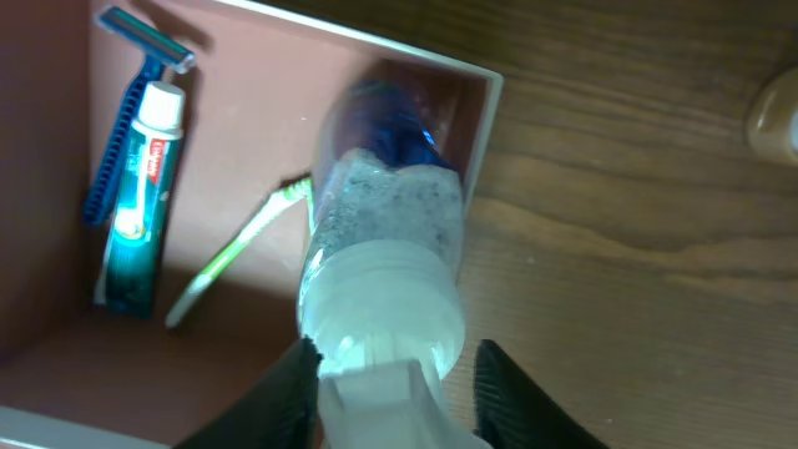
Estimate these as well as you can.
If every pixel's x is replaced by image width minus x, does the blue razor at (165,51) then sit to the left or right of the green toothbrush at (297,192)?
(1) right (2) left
1
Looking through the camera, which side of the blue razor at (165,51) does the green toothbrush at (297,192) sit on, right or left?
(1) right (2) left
1
